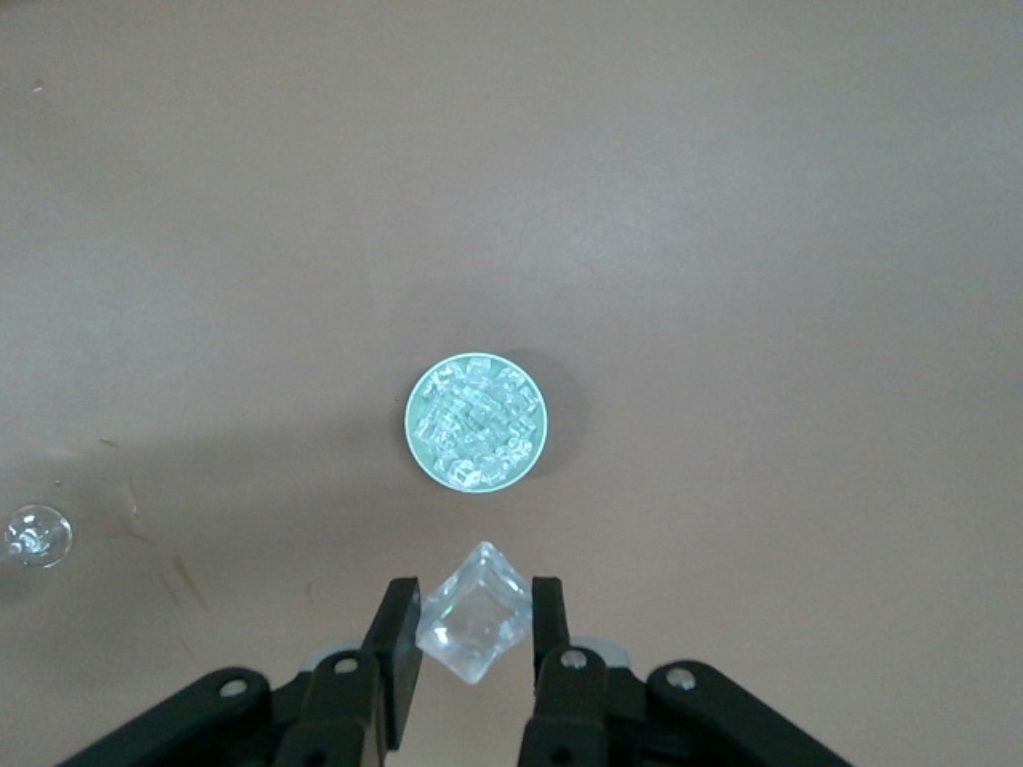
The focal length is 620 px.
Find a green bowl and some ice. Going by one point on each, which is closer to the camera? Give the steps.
Green bowl: at (424, 456), depth ≈ 59.6 cm
Ice: at (477, 615), depth ≈ 16.8 cm
Compare the depths: 16.8 < 59.6
Answer: ice
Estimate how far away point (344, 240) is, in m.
0.617
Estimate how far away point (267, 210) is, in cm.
61.3
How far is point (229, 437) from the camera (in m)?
0.644
